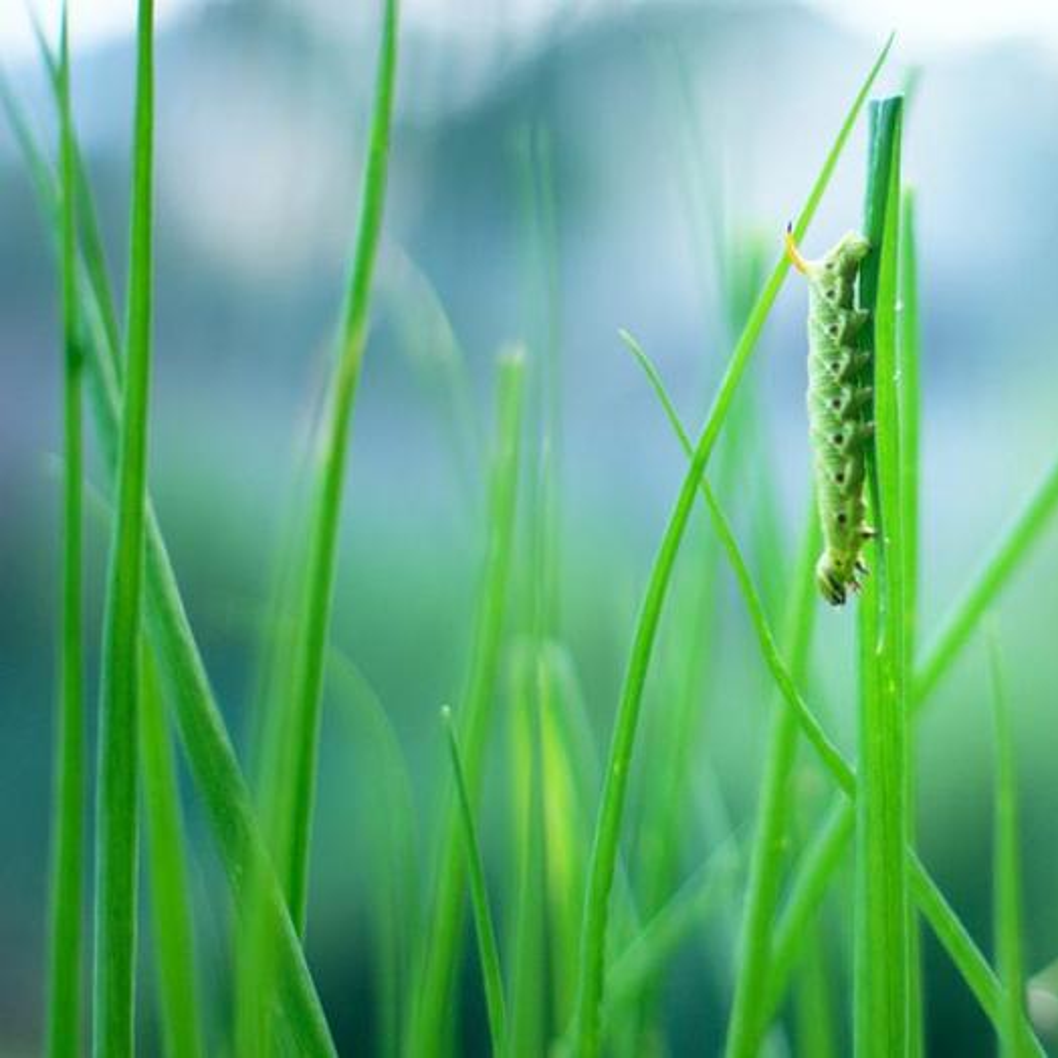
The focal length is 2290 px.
the grass blade at column 655, row 610 distance from viewpoint - 27.6 cm
